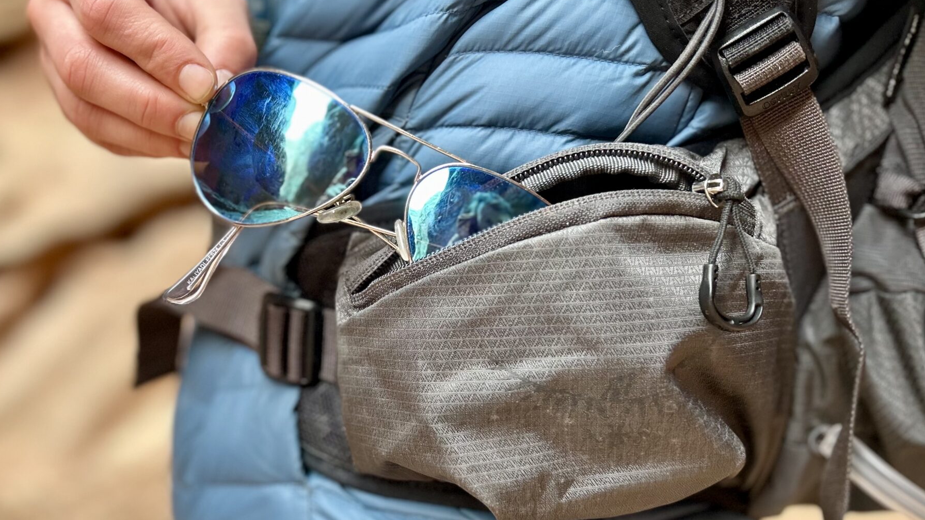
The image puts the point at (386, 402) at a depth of 45.4 cm.
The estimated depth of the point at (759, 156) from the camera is 46.5 cm.
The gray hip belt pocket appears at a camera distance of 43.0 cm.
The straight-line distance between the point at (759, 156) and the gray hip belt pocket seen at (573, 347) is 10.3 cm.
